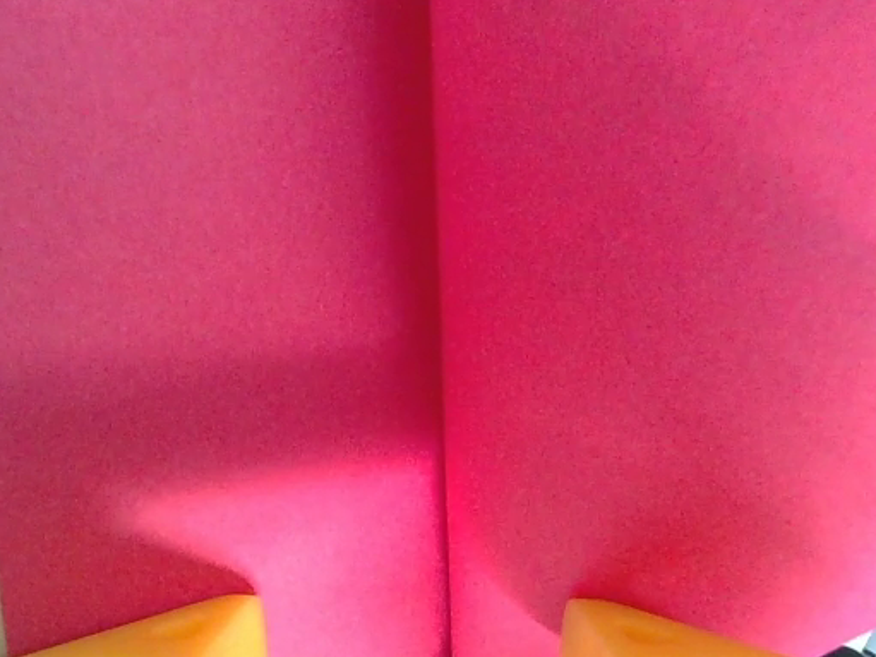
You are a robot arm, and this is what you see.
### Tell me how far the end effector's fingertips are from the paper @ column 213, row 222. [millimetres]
60

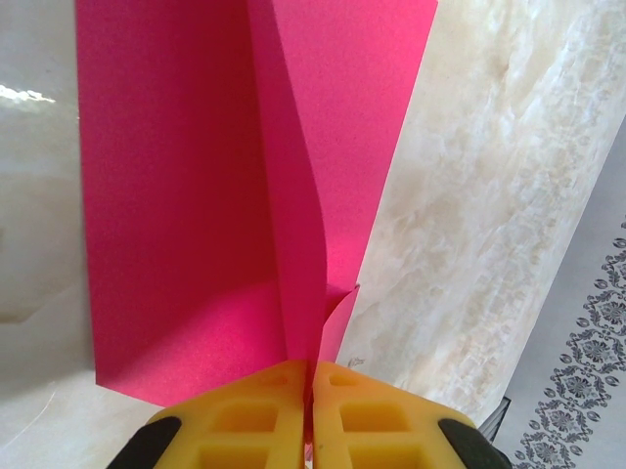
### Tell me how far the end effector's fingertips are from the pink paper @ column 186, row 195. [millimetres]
52

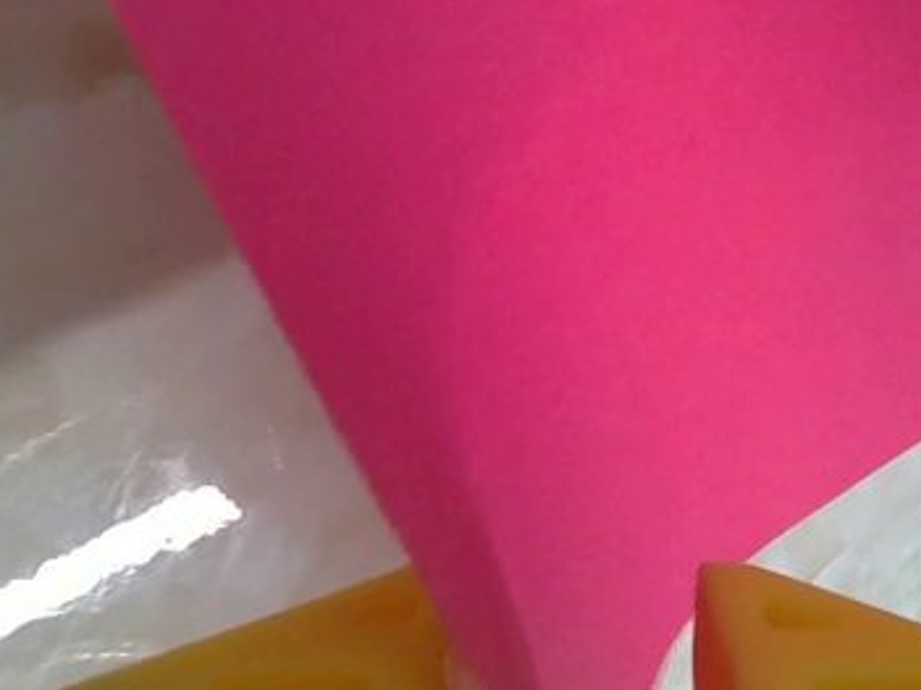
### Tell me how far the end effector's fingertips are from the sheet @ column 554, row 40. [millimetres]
79

